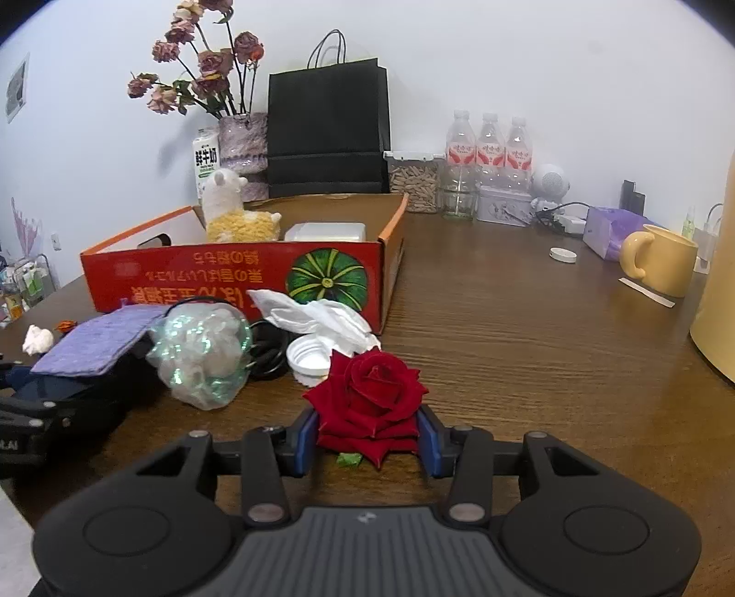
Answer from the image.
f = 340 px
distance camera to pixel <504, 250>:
43.9 centimetres.
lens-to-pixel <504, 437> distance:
16.5 centimetres.
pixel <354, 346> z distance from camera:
20.0 centimetres.
